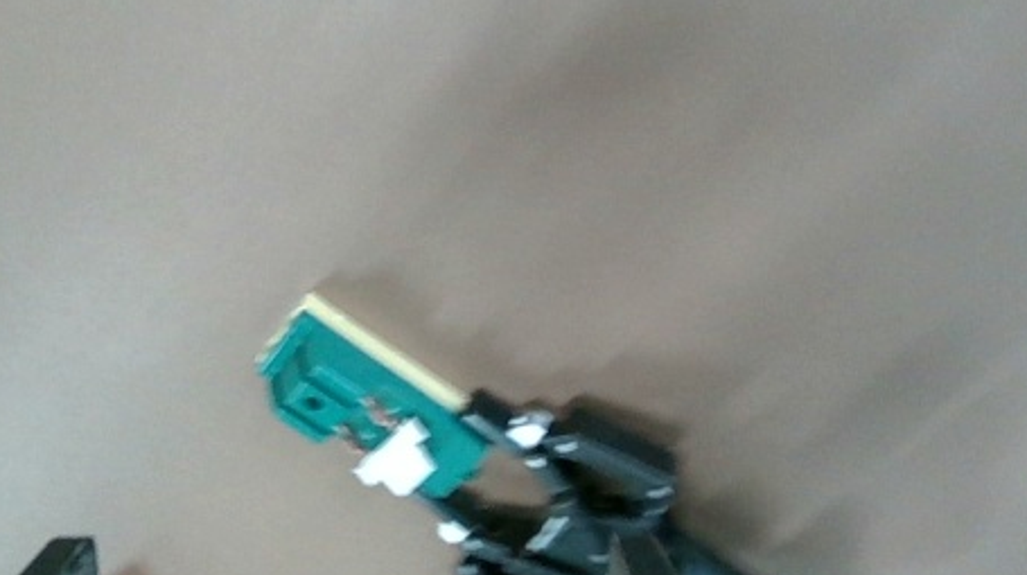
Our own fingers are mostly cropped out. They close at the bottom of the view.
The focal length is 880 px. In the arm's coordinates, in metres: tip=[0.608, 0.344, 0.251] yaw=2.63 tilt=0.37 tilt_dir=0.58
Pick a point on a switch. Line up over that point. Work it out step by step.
Switch: at (364, 391)
Spot straight below the gripper: (481, 137)
Error right in the picture ≈ -0.049 m
Error up in the picture ≈ -0.115 m
Picture right, in the arm's axes = (cos(yaw), sin(yaw)) = (cos(2.63), sin(2.63)) = (-0.872, 0.490)
Picture up, in the arm's axes = (-sin(yaw), cos(yaw)) = (-0.490, -0.872)
Move = error right × picture right + error up × picture up = -0.049 × (-0.872, 0.490) + (-0.115) × (-0.490, -0.872) = (0.099, 0.076) m
Target = tip + move = (0.608, 0.344) + (0.099, 0.076) = (0.707, 0.420) m
Length of the move = √(0.099² + 0.076²) = 0.125 m
Lined up already (within 0.02 m)? 0.125 ≥ 0.02, so no
